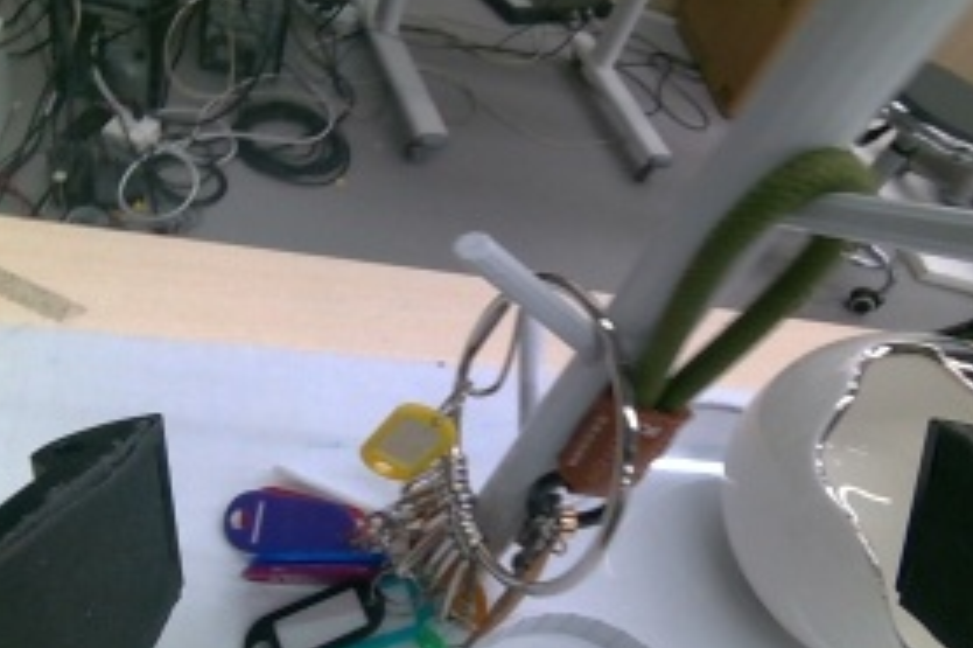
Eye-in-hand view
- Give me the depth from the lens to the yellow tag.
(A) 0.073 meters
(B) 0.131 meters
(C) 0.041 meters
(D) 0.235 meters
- D
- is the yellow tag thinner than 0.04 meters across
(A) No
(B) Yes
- B
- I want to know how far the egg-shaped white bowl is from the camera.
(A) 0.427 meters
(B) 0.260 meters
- B
